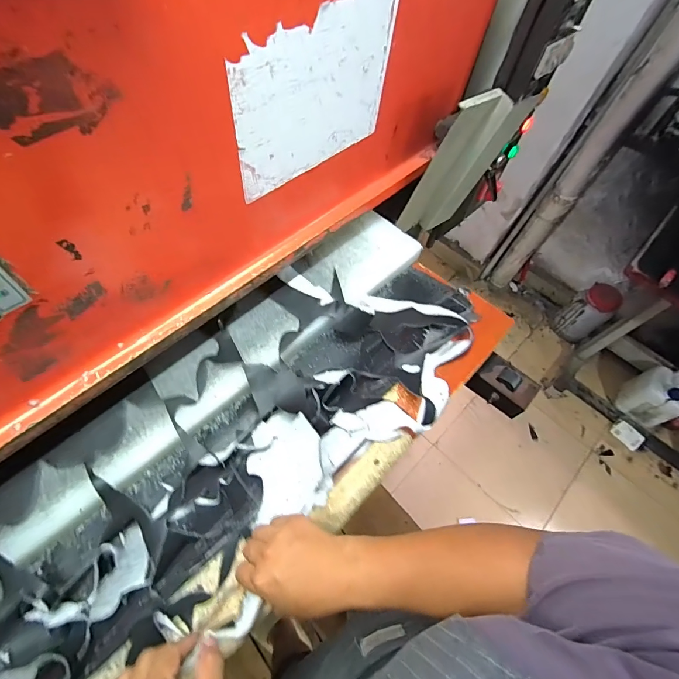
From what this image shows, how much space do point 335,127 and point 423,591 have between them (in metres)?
0.53

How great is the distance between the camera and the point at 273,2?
323 millimetres

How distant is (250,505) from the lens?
440mm

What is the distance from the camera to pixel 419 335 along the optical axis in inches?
23.83

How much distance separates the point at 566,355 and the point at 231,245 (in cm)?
184.8

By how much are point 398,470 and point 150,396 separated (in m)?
1.15

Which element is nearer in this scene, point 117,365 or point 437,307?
point 117,365

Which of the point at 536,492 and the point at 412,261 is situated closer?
the point at 412,261

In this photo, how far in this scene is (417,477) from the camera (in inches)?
56.50

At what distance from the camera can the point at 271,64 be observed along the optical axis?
1.172 feet

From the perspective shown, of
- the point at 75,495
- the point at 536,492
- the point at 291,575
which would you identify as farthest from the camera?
the point at 536,492

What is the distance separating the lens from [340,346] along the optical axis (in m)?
0.60

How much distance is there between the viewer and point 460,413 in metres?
1.61

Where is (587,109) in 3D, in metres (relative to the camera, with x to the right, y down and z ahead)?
(0.884, -0.824, 1.390)

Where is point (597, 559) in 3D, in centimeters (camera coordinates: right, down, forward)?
(18.8, 16.3, 27.6)

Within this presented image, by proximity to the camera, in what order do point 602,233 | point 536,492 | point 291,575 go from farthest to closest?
point 602,233
point 536,492
point 291,575

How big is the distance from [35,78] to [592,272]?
7.101ft

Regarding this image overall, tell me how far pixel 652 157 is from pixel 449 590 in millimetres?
1760

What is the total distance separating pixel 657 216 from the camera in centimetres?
151.7

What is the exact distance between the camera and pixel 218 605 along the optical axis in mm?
382

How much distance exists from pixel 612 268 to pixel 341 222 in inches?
66.62

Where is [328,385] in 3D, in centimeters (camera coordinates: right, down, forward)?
(-1.8, 6.8, 52.1)
